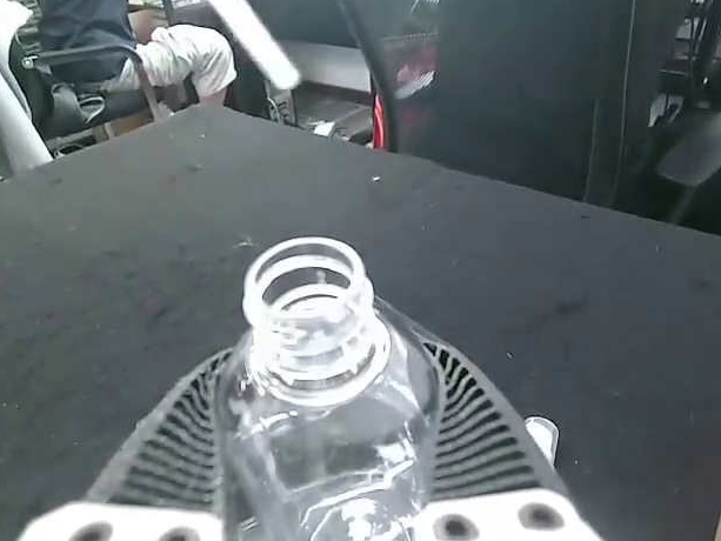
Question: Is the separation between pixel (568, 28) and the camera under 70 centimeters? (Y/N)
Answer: Y.

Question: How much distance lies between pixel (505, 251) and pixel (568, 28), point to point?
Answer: 33.7 centimeters.

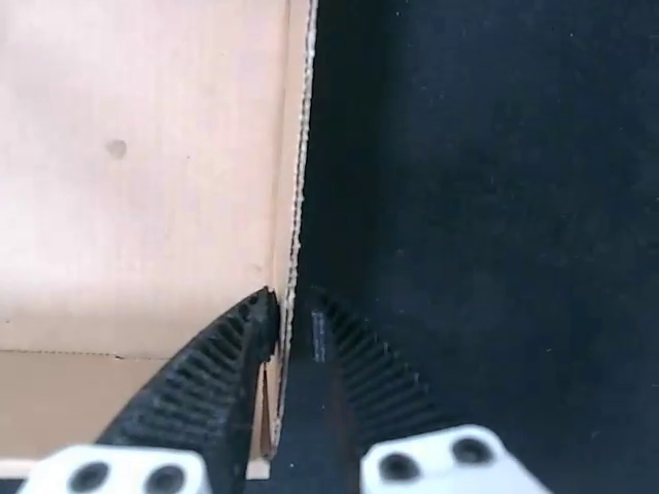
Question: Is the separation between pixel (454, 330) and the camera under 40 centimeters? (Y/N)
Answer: Y.

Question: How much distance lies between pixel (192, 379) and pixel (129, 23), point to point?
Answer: 10.8 centimeters.

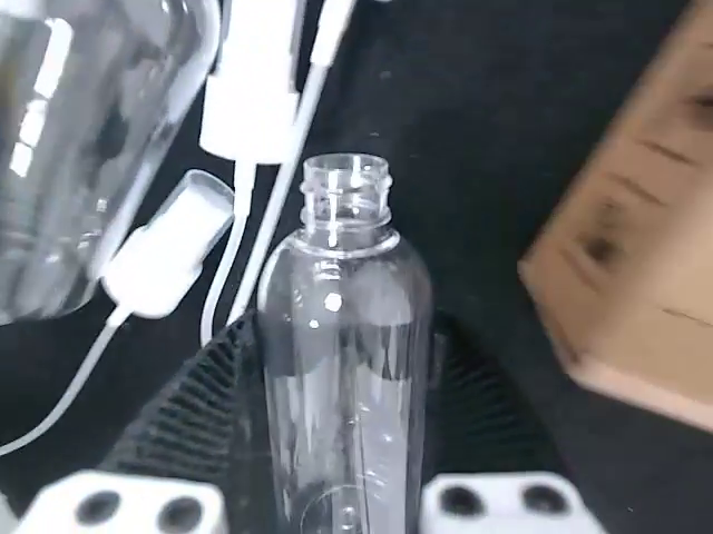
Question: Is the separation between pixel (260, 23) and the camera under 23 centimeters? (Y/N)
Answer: Y.

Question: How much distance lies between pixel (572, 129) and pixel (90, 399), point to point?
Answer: 19.1 centimeters.

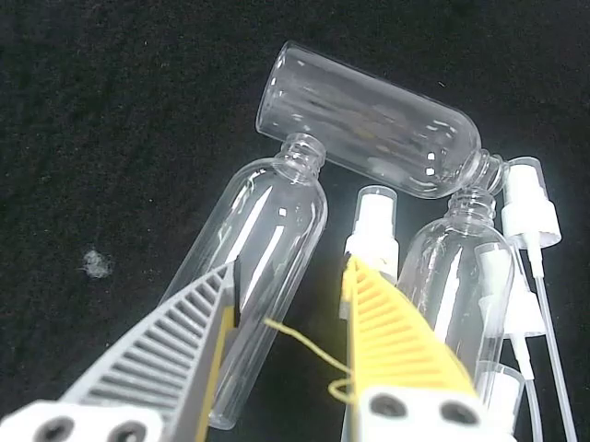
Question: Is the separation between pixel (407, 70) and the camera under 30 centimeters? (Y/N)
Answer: Y.

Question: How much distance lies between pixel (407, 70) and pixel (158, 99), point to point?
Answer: 13.4 centimeters.

